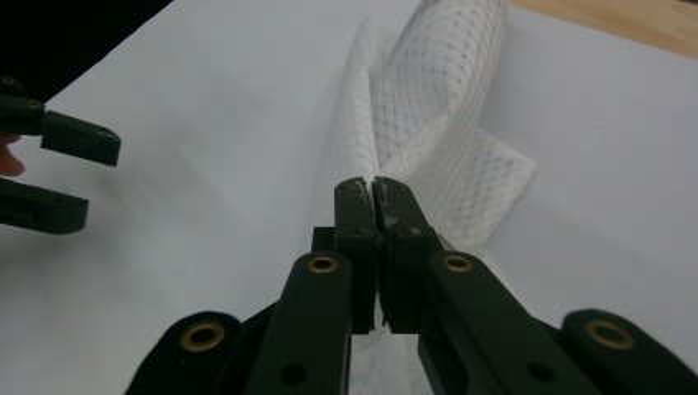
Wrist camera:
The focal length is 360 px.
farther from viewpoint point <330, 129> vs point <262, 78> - Point <262, 78>.
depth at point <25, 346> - 23.2 centimetres.
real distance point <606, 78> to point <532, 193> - 9.2 centimetres.
